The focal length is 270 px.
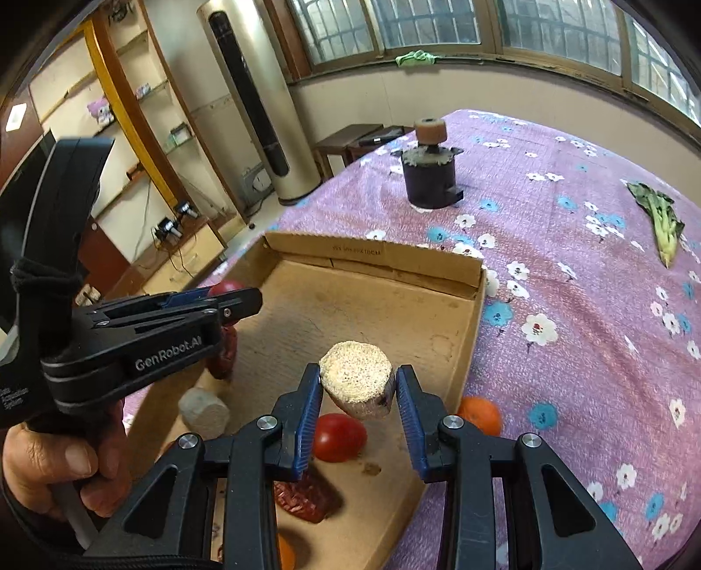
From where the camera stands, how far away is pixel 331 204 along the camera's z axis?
30.2 cm

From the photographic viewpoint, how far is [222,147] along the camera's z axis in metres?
1.55

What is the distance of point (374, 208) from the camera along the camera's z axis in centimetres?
28.5

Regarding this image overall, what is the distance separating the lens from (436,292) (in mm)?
202

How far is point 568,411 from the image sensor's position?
122 millimetres

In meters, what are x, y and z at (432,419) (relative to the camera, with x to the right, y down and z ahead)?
(0.025, 0.039, 0.081)

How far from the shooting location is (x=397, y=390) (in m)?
0.11

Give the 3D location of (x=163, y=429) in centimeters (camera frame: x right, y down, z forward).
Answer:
(-17.2, 11.3, 17.3)

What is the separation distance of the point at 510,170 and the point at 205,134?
6.413 feet

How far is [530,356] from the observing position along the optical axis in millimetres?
154

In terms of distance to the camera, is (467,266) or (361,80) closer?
(467,266)

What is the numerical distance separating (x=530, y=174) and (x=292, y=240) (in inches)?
12.40

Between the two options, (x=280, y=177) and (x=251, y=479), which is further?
(x=280, y=177)

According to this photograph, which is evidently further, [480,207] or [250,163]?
[250,163]

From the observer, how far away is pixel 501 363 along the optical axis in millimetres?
157

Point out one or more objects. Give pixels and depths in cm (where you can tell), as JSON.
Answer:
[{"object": "purple flowered cloth", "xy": [592, 307]}, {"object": "orange", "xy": [479, 414], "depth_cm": 12.2}, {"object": "dark skin", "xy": [378, 404], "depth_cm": 10.9}, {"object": "pale chunk", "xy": [203, 412], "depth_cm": 15.0}]

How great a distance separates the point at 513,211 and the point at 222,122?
2040 mm

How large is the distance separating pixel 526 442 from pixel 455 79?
4.485 feet
